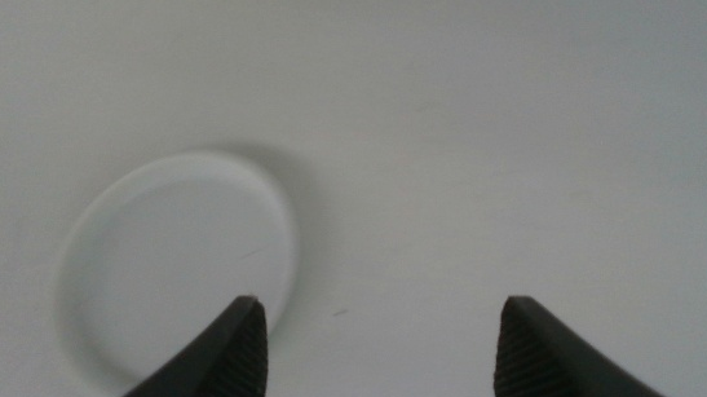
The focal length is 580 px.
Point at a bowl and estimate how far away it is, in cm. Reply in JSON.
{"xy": [177, 265], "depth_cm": 46.1}
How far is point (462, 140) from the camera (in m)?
0.462
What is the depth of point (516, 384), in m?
0.106
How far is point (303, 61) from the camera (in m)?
0.521
